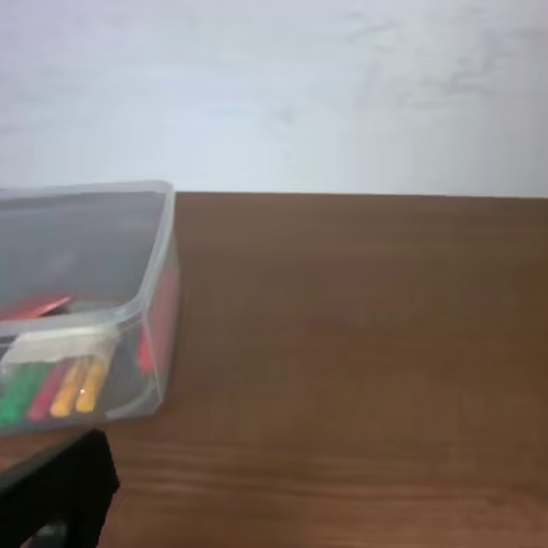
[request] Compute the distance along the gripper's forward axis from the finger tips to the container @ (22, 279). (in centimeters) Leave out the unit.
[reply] 32.0
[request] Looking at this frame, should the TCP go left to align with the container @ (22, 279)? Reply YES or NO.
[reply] YES
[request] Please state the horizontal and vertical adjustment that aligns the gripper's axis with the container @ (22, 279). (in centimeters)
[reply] left by 28.9, then down by 11.6
